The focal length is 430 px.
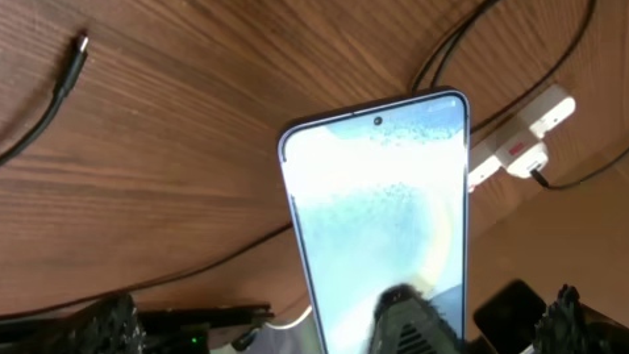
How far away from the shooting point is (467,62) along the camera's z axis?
1.175 feet

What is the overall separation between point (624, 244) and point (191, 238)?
732mm

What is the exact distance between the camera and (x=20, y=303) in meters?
0.370

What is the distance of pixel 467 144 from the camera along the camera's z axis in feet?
0.551

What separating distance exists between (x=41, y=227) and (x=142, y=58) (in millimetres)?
155

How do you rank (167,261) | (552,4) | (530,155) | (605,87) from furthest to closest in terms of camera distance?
(605,87) → (530,155) → (167,261) → (552,4)

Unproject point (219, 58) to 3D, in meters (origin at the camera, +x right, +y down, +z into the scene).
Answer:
(-0.055, -0.069, 0.253)

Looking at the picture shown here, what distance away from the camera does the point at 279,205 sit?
420 millimetres

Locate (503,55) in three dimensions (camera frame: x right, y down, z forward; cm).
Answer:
(17.2, -11.0, 37.3)

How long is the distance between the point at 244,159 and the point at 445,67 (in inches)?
7.21

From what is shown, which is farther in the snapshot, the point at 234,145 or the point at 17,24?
the point at 234,145

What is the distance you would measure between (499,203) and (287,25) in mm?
622

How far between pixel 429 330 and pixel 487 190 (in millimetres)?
513

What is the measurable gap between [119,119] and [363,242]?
0.169m

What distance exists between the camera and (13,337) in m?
0.389

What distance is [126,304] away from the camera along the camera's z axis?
0.095 meters

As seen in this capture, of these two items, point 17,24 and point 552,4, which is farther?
point 552,4

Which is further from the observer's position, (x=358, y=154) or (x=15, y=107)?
(x=15, y=107)

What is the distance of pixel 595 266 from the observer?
0.730m

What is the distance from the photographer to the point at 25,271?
33.9 cm

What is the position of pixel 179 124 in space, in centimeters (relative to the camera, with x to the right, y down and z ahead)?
(-8.6, -3.4, 28.2)

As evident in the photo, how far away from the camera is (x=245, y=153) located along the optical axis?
1.097 ft

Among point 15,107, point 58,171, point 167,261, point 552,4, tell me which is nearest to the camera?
point 15,107
